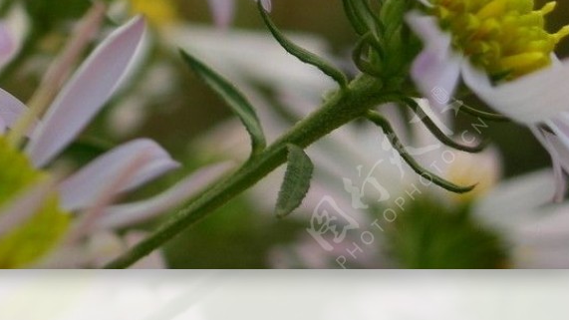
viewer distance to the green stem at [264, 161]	99 mm.
